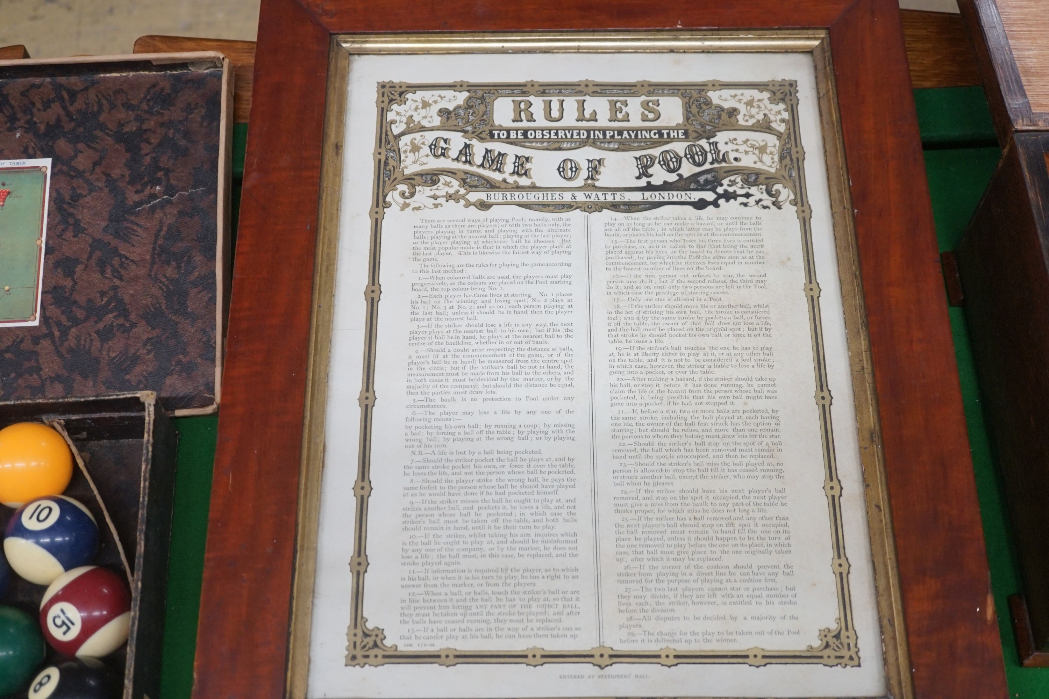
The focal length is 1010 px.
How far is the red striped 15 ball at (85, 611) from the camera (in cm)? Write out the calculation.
Opposite edges: (88, 565), (89, 656)
Real size ~ 5.6 cm
Size in the image = sqrt((89 - 88)**2 + (656 - 565)**2) = 91 px
Depth = focal length * real size / size in the image = 1010 * 5.6 / 91 = 62.2 cm
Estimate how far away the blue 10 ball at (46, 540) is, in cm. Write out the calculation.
Opposite edges: (3, 540), (100, 540)
Real size ~ 6.1 cm
Size in the image = 100 - 3 = 97 px
Depth = focal length * real size / size in the image = 1010 * 6.1 / 97 = 63.5 cm
